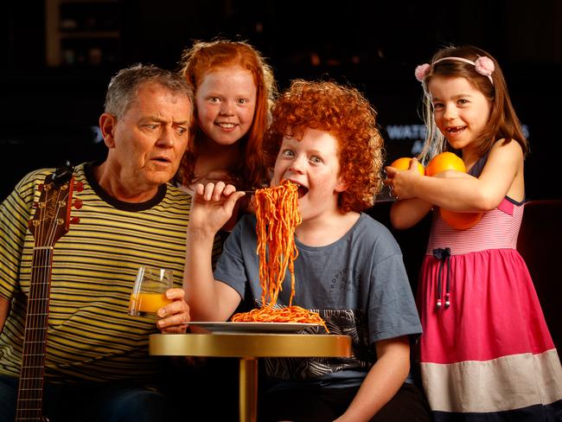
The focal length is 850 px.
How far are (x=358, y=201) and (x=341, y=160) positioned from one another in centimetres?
14

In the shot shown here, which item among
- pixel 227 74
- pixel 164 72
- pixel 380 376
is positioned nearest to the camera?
pixel 380 376

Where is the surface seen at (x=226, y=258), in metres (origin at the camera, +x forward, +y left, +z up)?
(2.66, 0.17, -0.15)

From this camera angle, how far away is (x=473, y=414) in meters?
2.63

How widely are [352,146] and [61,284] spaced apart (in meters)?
1.01

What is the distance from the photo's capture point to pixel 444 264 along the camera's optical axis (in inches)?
108

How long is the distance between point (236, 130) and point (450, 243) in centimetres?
105

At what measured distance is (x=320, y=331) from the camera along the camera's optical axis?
2.57 m

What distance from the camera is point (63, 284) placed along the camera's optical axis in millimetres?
2689

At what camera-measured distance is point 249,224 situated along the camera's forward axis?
8.94 ft

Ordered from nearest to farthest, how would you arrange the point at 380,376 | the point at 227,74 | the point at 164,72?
the point at 380,376, the point at 164,72, the point at 227,74

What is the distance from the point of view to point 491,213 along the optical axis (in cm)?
278

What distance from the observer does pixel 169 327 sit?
7.64 feet

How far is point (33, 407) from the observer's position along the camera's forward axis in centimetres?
239

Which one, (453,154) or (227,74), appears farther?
(227,74)

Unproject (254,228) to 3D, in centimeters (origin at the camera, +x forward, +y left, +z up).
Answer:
(271, 8, -6)

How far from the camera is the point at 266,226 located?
2604 mm

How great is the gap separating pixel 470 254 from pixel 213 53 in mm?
1405

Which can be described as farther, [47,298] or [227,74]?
[227,74]

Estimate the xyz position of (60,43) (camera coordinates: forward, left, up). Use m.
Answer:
(8.75, 2.27, 1.72)

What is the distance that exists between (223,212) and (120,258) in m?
0.46

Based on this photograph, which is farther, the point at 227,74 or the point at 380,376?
the point at 227,74

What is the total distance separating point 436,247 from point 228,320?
723mm
